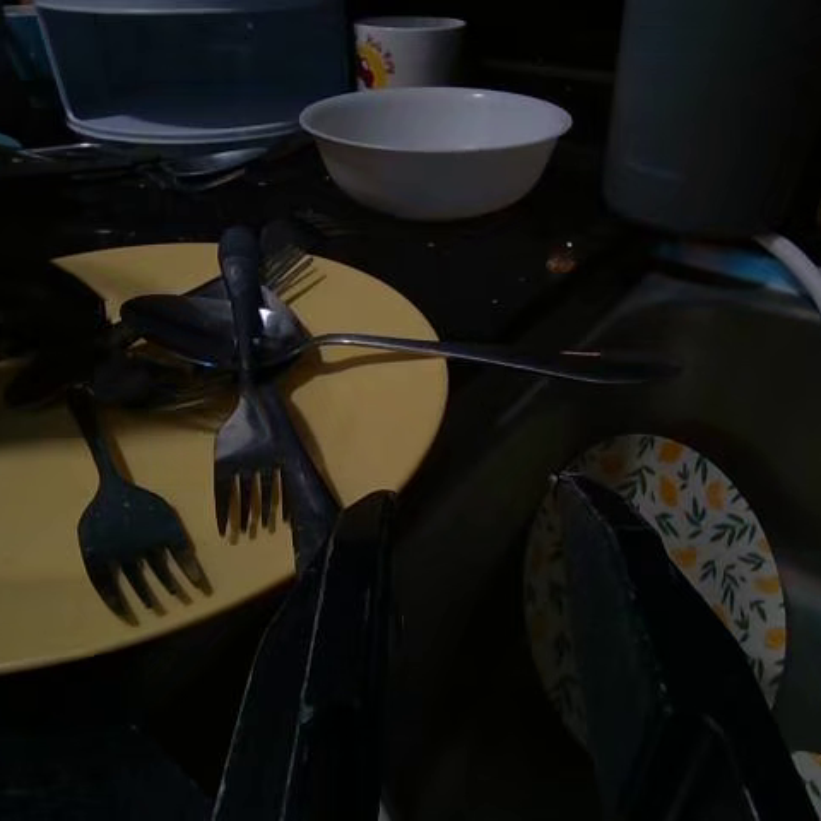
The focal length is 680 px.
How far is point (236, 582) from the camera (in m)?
0.151
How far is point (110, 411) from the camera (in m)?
0.219
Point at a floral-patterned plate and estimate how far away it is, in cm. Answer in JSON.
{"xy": [714, 537], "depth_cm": 40.3}
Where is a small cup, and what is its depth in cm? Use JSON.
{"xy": [401, 50], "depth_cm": 48.6}
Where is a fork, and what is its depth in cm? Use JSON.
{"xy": [127, 529], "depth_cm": 16.7}
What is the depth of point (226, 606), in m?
0.145
